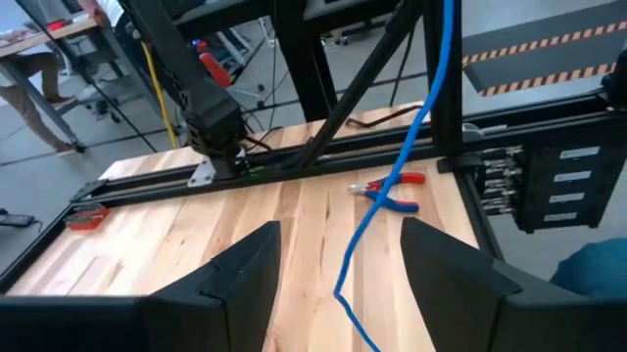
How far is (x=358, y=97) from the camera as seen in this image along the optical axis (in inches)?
16.70

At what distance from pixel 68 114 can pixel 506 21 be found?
4.576m

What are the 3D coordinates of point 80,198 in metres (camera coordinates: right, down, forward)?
(-0.475, 0.039, 0.635)

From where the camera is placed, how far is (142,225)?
54.5cm

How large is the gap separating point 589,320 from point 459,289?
0.030m

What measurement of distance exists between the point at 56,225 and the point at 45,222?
1.933 metres

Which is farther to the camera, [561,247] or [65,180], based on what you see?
[65,180]

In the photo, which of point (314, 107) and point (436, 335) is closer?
point (436, 335)

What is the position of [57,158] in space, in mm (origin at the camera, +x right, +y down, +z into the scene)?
(-2325, -179, 2822)

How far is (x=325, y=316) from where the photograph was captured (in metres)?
0.332

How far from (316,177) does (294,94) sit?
2.128 meters

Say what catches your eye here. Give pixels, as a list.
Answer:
- single blue strand (395, 174)

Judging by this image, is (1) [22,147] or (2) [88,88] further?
(1) [22,147]

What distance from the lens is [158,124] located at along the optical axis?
275.6 cm

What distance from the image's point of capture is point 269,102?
8.324 ft

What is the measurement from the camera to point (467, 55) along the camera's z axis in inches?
86.61

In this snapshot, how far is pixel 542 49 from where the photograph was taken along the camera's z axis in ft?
6.520

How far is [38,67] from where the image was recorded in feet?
8.336
